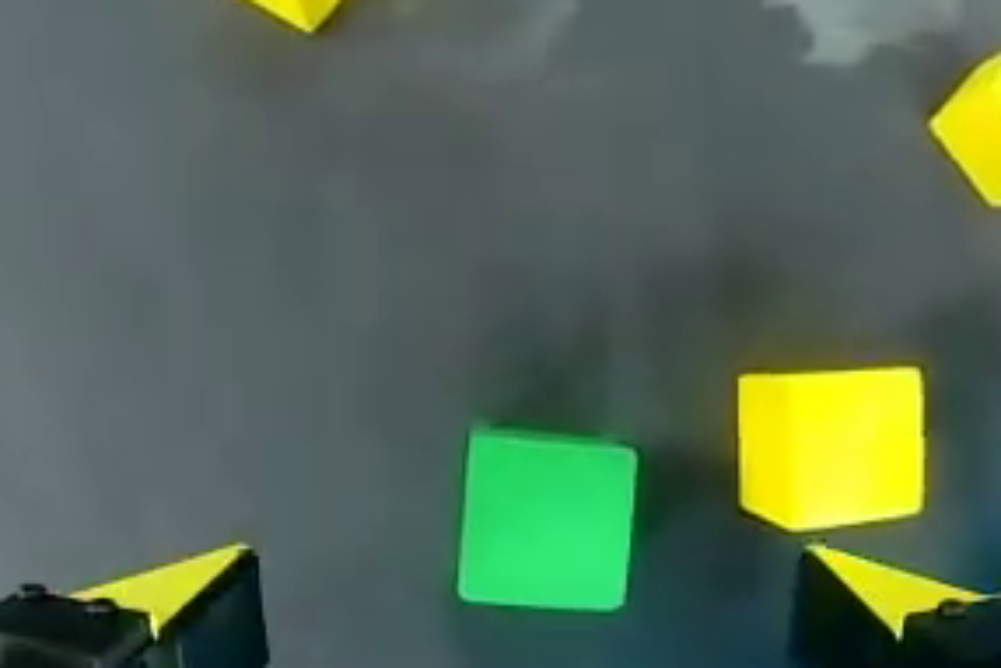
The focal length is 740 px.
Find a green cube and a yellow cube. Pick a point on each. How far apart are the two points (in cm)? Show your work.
Green cube: at (551, 522), depth ~ 12.1 cm
Yellow cube: at (831, 449), depth ~ 12.8 cm
Offset in the image plane ~ 5.2 cm
Depth offset = 12.8 - 12.1 = 0.7 cm
Distance = sqrt(offset in the image plane**2 + depth offset**2) = sqrt(5.2**2 + 0.7**2) = 5.2 cm
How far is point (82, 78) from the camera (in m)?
0.156
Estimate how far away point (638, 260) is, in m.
0.159
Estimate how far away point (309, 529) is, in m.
0.147
